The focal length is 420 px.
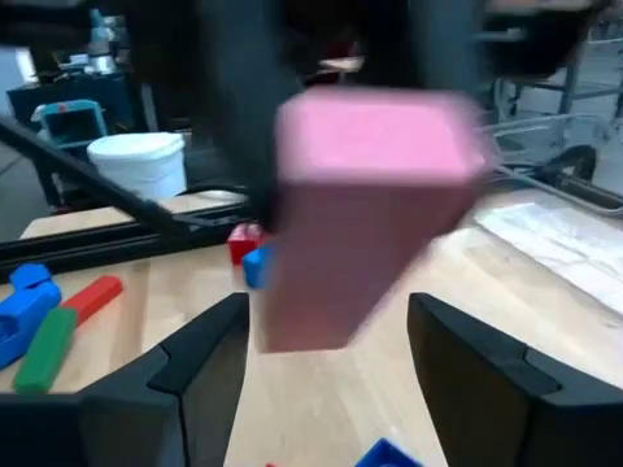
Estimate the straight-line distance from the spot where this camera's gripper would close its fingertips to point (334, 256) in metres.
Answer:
0.045

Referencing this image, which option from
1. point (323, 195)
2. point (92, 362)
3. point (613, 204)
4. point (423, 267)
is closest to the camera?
point (323, 195)

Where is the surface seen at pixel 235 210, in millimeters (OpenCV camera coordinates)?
(-101, -30, 549)

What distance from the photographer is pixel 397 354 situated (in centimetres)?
33.0

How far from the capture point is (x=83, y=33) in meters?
0.120

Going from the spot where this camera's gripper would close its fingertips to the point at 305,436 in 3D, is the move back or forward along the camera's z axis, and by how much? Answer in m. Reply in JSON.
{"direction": "forward", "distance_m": 0.159}

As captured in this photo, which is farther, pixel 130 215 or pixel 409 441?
pixel 130 215

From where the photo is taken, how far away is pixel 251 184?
6.2cm

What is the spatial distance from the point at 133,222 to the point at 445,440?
1.672 ft

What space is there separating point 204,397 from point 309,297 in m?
0.025

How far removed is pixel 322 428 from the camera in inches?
10.75

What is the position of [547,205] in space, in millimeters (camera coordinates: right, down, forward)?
(298, -35, 549)

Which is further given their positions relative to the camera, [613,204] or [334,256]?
[613,204]

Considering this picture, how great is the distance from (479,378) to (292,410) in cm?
23.8

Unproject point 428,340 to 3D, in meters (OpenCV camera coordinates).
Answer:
(0.025, 0.023, 0.092)

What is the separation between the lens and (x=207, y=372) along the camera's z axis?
0.069 meters

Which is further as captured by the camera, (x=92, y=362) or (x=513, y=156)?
(x=513, y=156)

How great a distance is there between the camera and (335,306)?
0.082 metres

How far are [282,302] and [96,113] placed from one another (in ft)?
7.992

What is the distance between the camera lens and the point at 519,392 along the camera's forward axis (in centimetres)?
6.3

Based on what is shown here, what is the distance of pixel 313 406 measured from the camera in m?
0.289

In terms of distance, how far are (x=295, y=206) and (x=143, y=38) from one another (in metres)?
0.072

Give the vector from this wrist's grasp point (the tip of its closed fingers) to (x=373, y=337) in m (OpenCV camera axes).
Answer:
(0.046, 0.067, 0.239)

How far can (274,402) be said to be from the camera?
29.4cm

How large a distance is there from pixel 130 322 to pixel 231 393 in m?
0.335

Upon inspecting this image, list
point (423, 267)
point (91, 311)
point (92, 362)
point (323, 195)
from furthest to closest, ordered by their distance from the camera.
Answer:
point (423, 267) → point (91, 311) → point (92, 362) → point (323, 195)

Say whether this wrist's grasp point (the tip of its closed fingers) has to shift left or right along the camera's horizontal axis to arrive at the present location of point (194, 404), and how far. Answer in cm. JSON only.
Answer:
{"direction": "left", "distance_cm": 2.2}
